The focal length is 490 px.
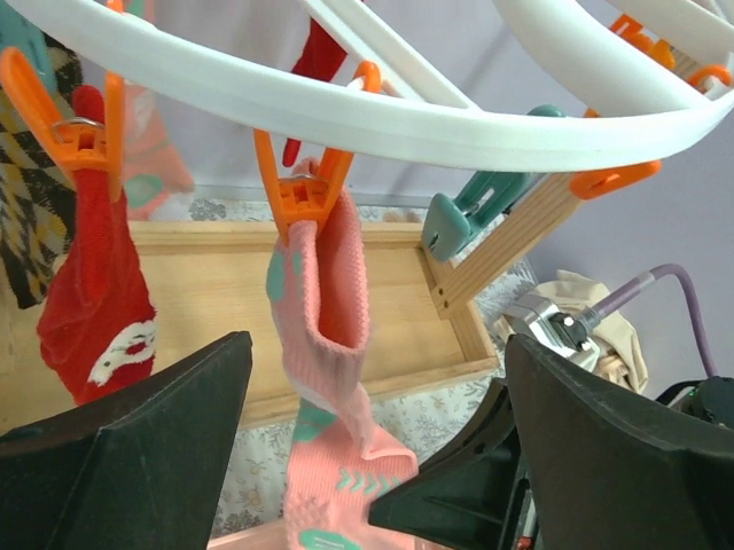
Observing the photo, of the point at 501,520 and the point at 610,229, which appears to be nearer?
the point at 501,520

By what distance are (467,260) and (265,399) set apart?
0.31 m

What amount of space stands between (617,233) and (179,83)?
818 mm

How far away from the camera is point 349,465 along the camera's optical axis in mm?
310

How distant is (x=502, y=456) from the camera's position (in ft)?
0.95

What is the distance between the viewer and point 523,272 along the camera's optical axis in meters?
0.87

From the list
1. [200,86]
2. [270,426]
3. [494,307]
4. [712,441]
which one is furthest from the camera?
[494,307]

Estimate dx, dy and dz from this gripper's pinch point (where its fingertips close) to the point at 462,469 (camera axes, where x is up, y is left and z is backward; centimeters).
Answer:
(-9.7, -5.4, -14.4)

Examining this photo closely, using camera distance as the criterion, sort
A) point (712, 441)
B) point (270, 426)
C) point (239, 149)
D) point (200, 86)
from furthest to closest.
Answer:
point (239, 149) > point (270, 426) > point (200, 86) > point (712, 441)

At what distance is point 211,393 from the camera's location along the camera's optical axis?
0.12m

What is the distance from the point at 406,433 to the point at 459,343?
0.17 metres

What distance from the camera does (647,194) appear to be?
753 millimetres

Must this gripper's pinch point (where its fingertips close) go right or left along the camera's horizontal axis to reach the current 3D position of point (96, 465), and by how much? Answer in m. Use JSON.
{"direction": "left", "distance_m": 0.042}

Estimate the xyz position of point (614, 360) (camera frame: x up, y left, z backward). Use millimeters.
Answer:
(-127, -367, -712)

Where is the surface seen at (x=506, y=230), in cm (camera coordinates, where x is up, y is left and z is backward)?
(5.4, -17.0, -59.5)

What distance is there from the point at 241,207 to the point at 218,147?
87 mm

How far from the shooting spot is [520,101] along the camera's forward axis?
0.73 metres

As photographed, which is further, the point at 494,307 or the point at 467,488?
the point at 494,307

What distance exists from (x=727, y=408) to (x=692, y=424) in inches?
9.12

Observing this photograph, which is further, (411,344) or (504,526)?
(411,344)

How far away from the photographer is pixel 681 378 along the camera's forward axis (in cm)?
72.2

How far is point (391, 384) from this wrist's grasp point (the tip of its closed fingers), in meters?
0.44

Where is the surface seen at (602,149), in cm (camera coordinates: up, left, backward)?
(3.5, -6.5, -13.3)

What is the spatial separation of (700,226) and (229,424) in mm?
771

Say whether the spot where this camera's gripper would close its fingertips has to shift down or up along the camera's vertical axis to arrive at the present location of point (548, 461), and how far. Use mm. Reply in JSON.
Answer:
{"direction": "down", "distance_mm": 21}

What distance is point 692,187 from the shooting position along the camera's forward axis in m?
0.70

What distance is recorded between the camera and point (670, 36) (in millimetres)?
201
